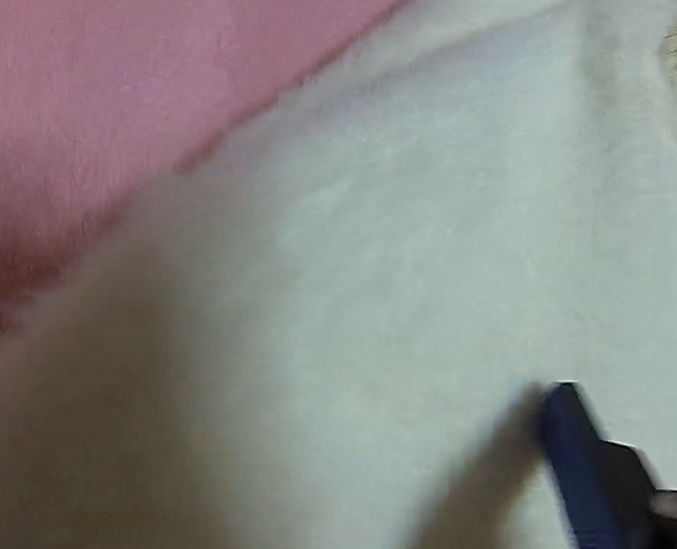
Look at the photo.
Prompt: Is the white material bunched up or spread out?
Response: It is mostly spread out, with a few soft creases near the top.

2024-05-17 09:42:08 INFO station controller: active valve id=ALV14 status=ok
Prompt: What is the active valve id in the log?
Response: ALV14

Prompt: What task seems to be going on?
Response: A gripper seems to be reaching toward or handling a soft white fabric.

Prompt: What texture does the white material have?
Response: It looks soft and fuzzy, like fleece or plush.

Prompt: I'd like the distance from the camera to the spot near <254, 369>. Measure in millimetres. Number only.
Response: 104

